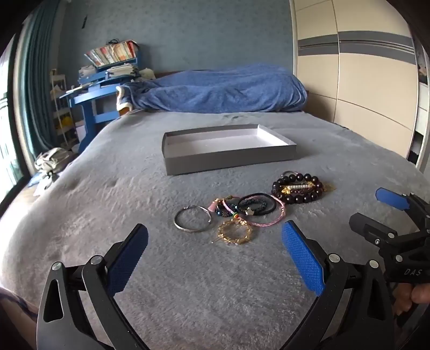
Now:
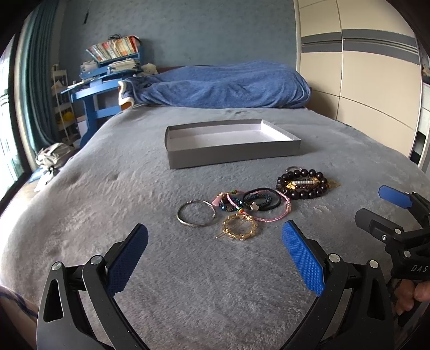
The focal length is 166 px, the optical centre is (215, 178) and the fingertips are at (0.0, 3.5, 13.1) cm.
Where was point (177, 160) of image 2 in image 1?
[174, 167]
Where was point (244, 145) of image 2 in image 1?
[241, 151]
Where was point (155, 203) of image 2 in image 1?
[152, 209]
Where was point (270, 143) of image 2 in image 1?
[266, 148]
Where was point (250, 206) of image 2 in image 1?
[245, 211]
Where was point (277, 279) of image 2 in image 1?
[271, 282]
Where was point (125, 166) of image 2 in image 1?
[123, 172]
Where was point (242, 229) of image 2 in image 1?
[237, 234]
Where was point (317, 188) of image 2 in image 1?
[312, 192]
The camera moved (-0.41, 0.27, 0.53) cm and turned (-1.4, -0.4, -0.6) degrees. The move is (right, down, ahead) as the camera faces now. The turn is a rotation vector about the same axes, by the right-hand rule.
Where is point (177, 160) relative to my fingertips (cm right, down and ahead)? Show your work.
In image 1: (174, 167)
Lens distortion: small
Corrected for the turn = (174, 167) rotated by (1.4, 0.4, 0.6) degrees = (175, 163)
Shift in y = 163 - 160 = 3 px, too small to triangulate
Depth by eye ≈ 28.5 cm
Right of the camera = (x - centre x) * depth / focal length = (177 - 215) * 28.5 / 166 = -6.5 cm
Down from the camera = (y - centre y) * depth / focal length = (160 - 178) * 28.5 / 166 = -3.1 cm
From the fingertips = (right, down, depth) - fingertips = (-6.5, -3.1, 28.5) - (0.0, 3.5, 13.1) = (-6.5, -6.6, 15.4) cm
Is that point where the fingertips would close? no
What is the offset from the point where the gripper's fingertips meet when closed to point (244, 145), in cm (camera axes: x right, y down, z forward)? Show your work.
In image 1: (241, 151)
Lens distortion: small
Corrected for the turn = (241, 151) rotated by (1.4, 0.4, 0.6) degrees = (243, 147)
Shift in y = 147 - 145 = 2 px, too small to triangulate
Depth by eye ≈ 30.0 cm
Right of the camera ≈ 5.5 cm
Down from the camera ≈ -6.1 cm
From the fingertips = (right, down, depth) - fingertips = (5.5, -6.1, 30.0) - (0.0, 3.5, 13.1) = (5.5, -9.6, 16.9) cm
Is that point where the fingertips would close? no
